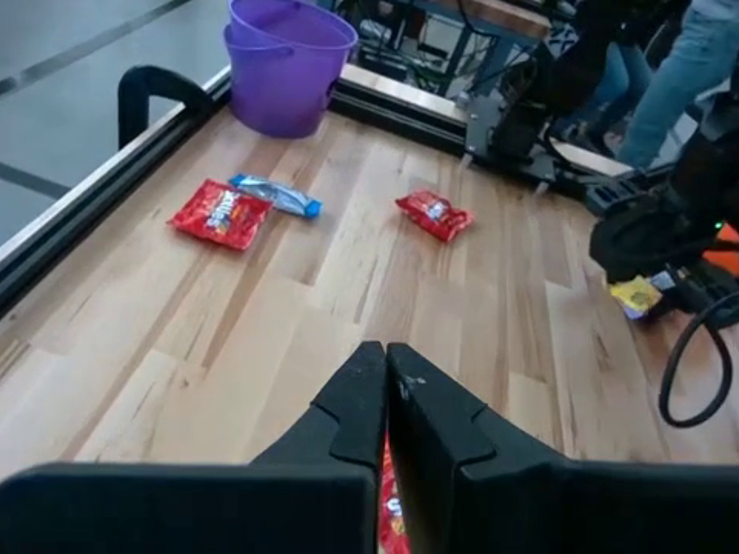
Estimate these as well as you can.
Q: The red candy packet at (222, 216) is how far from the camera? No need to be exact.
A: Around 45cm.
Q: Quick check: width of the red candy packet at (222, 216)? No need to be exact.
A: That'd be about 7cm.
